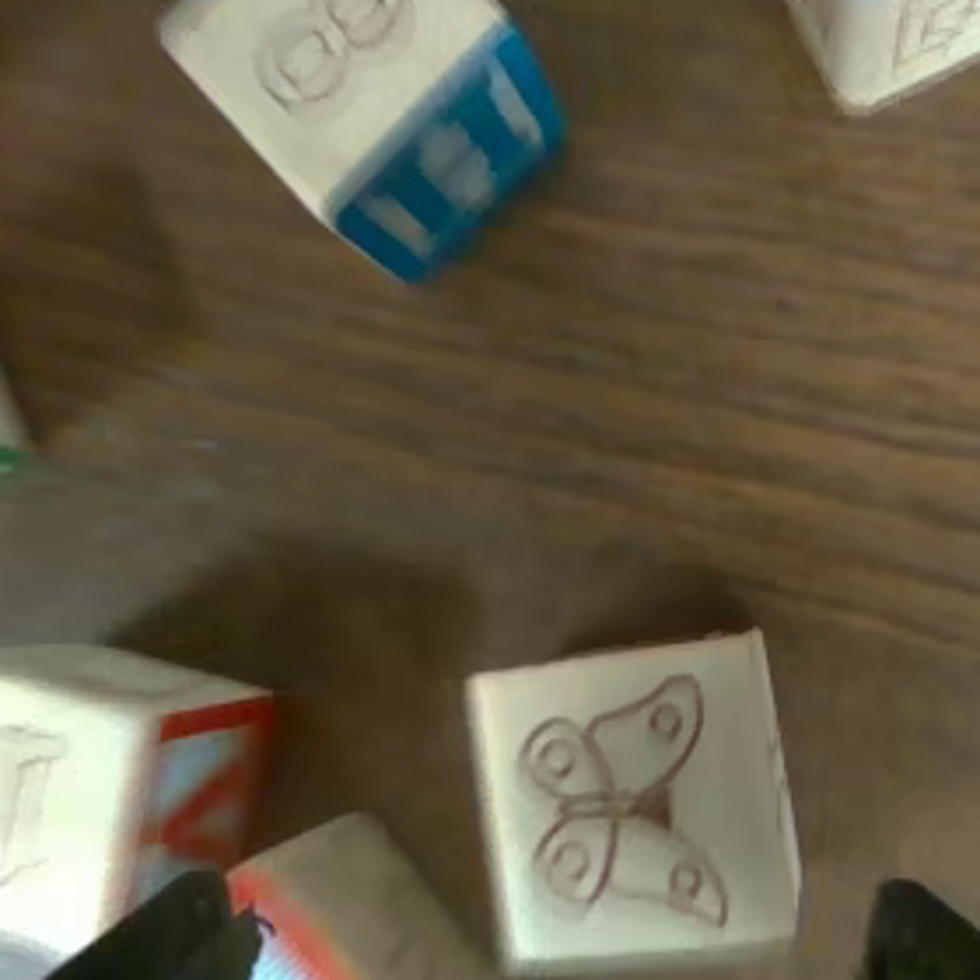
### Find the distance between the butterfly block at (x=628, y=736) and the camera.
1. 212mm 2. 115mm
2

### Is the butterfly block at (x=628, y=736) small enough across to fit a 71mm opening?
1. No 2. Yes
2

